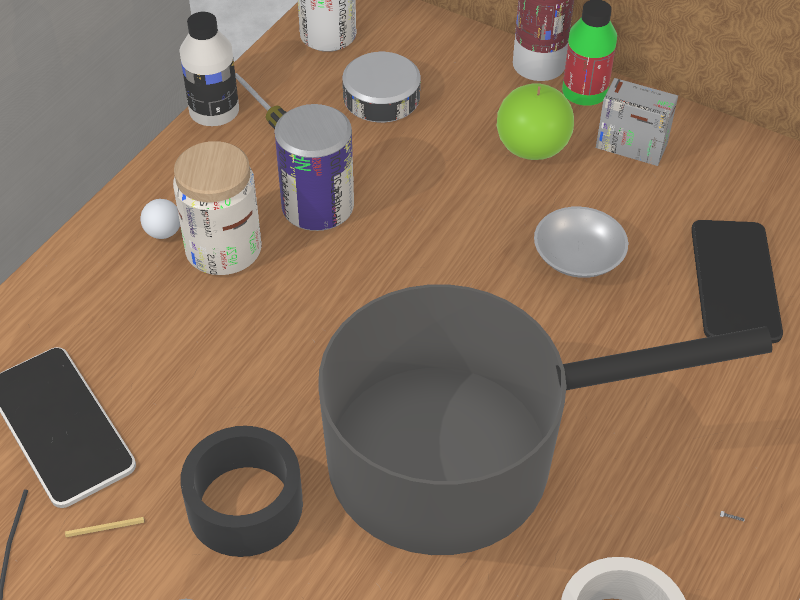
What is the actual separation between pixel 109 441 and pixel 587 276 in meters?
0.470

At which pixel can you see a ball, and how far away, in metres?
(160, 218), 1.267 metres

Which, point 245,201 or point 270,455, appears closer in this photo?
point 270,455

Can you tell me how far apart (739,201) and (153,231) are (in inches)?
23.48

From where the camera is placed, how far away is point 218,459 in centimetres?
110.1

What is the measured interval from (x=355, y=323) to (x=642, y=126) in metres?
0.425

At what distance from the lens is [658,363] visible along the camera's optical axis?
3.423 feet

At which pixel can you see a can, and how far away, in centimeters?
[381,87], 139.2 centimeters

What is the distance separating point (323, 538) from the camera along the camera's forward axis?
1.081 metres

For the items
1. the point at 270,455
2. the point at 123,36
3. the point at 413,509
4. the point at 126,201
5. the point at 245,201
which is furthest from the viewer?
the point at 123,36

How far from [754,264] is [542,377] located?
0.295m

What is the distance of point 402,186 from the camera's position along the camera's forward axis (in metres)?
1.346

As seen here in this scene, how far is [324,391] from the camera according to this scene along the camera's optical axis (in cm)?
106.5

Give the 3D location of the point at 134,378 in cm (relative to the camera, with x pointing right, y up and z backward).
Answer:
(-24.3, -7.2, -118.5)

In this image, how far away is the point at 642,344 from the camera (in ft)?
3.983

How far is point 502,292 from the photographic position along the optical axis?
125.4 centimetres

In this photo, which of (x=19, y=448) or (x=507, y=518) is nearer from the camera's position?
(x=507, y=518)

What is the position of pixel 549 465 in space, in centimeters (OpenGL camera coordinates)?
(12.4, -13.7, -107.5)

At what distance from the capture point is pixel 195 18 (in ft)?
4.364
